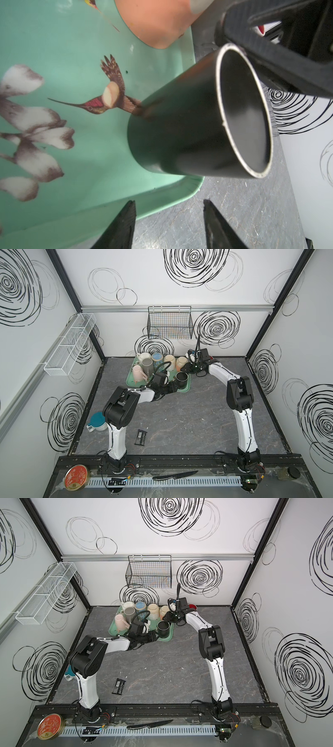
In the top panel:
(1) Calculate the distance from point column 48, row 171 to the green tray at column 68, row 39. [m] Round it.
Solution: About 0.10 m.
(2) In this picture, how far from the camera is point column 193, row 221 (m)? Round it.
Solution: 0.17 m from the camera.
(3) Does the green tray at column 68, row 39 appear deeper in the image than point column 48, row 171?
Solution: yes
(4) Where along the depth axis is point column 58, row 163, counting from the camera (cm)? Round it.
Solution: About 10 cm.
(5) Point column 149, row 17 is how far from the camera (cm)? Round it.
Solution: It's about 14 cm away.
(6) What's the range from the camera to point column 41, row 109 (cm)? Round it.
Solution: Point column 41, row 109 sits about 10 cm away.
